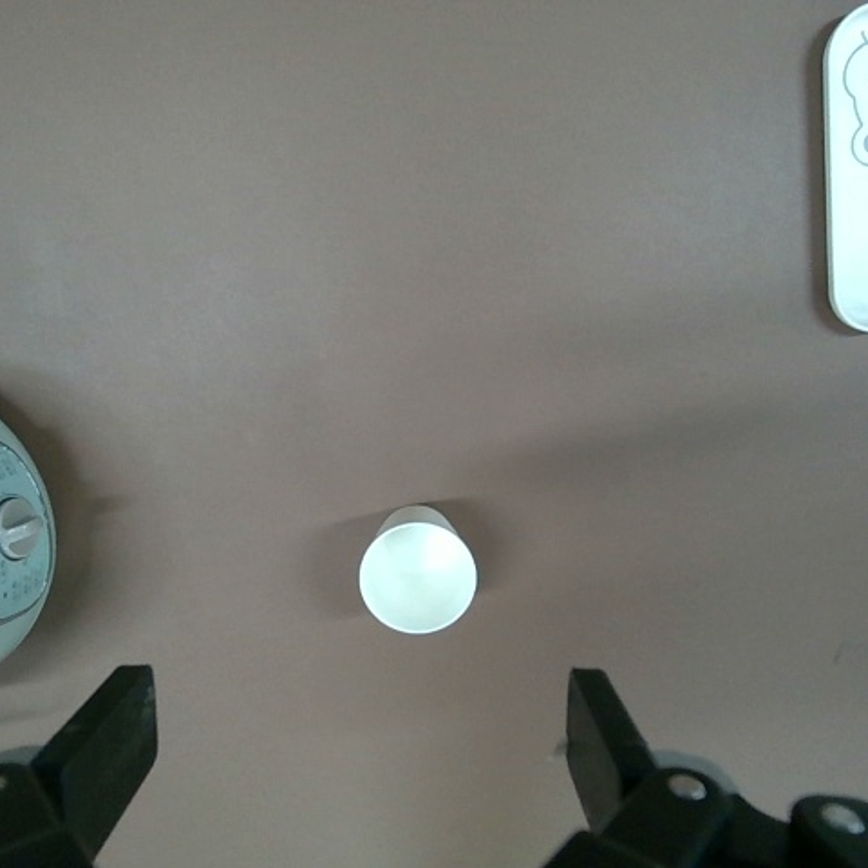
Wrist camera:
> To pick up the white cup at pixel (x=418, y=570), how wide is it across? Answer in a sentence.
The estimated width of the white cup at pixel (x=418, y=570) is 7cm.
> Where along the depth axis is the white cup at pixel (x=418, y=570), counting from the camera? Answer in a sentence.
By my estimate, the white cup at pixel (x=418, y=570) is 45cm from the camera.
